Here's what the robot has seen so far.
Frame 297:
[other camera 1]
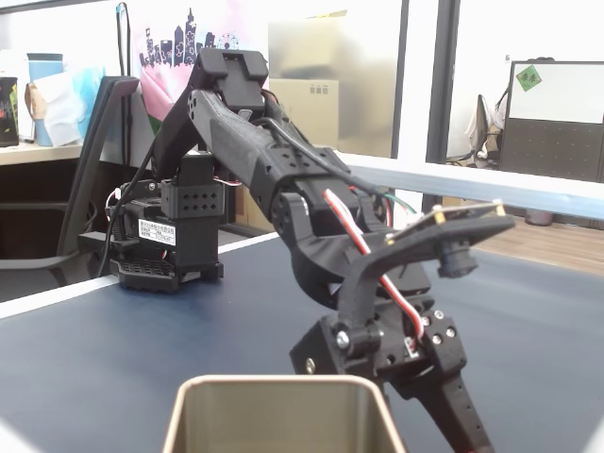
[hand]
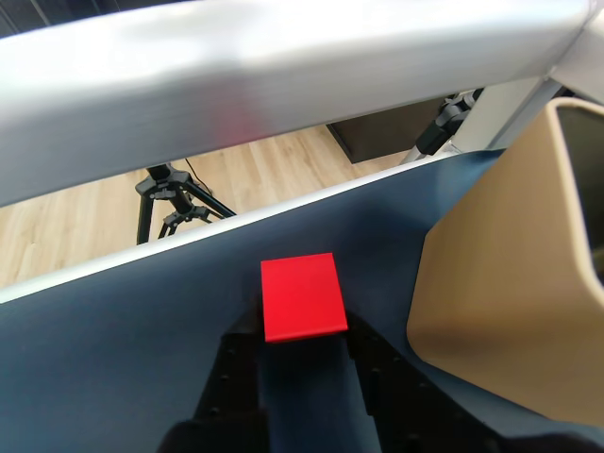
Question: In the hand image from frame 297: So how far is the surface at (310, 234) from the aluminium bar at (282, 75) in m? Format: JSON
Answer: {"result_m": 0.081}

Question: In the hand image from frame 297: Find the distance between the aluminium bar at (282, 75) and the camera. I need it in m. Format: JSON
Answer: {"result_m": 0.074}

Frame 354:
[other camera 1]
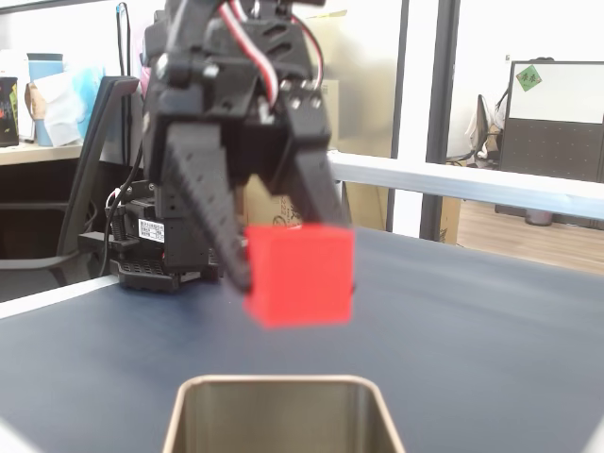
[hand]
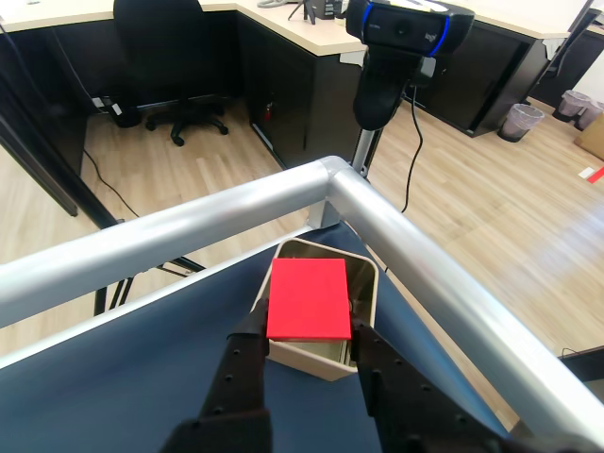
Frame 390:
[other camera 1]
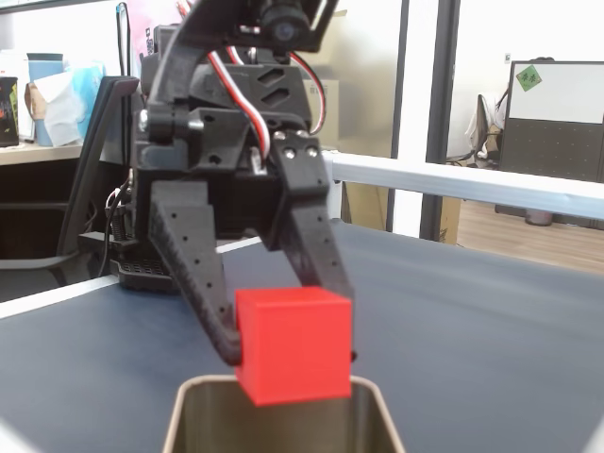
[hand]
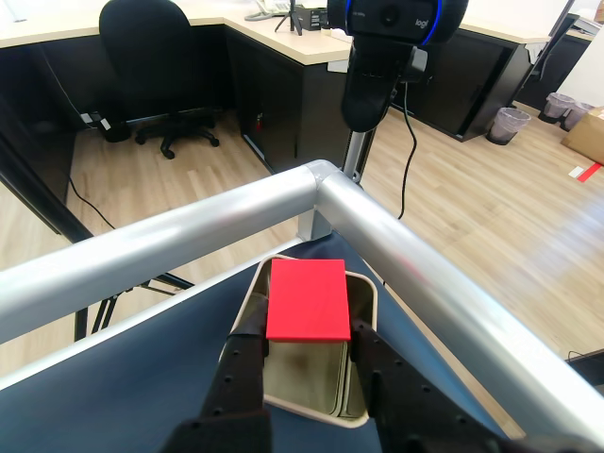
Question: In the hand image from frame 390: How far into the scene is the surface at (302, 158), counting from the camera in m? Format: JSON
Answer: {"result_m": 0.979}

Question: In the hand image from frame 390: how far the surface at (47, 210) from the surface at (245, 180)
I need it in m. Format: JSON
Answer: {"result_m": 0.858}

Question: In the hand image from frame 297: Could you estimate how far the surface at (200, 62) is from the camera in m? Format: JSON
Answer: {"result_m": 0.065}

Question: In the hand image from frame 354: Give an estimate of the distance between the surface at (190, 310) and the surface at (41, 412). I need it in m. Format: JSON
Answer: {"result_m": 0.130}

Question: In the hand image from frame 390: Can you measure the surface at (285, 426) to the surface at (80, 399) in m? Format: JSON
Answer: {"result_m": 0.150}

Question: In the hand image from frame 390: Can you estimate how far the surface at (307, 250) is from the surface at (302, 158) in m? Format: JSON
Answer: {"result_m": 0.800}

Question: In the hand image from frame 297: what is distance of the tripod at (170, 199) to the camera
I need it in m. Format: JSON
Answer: {"result_m": 0.416}

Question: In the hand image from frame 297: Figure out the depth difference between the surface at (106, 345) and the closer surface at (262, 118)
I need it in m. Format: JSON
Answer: {"result_m": 0.025}

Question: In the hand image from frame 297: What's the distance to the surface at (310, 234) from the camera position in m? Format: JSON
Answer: {"result_m": 0.134}

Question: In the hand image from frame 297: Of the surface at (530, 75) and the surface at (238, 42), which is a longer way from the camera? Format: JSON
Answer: {"result": "surface at (530, 75)"}

